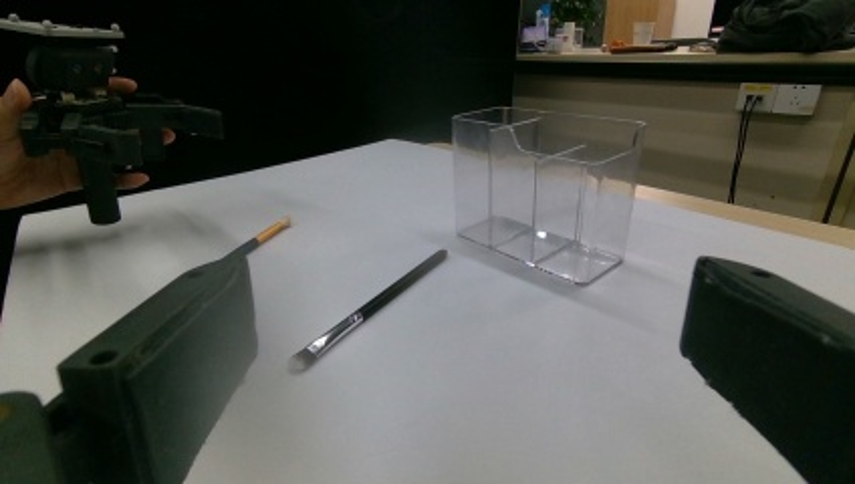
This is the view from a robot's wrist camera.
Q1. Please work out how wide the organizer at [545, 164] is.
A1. 13.1 centimeters

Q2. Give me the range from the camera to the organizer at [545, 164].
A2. 28.0 centimeters

